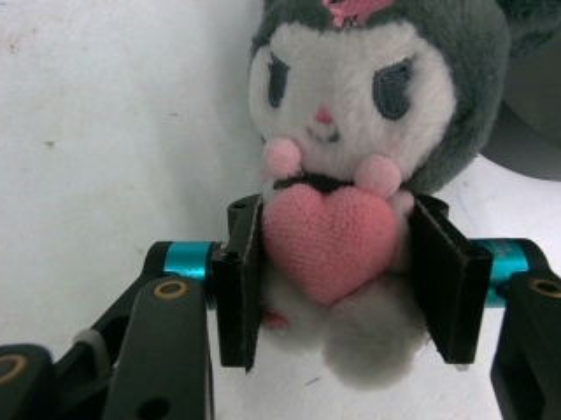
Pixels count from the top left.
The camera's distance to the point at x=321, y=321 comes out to 8 cm.
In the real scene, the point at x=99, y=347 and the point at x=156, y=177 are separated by 7 cm, point to point.
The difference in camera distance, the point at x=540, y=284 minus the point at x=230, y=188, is -6 cm.
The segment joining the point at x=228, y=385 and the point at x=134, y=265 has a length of 5 cm.
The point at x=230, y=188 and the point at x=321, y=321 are 6 cm apart.
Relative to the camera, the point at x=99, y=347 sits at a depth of 7 cm.
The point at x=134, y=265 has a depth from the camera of 12 cm.
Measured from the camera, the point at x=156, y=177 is 12 cm away.
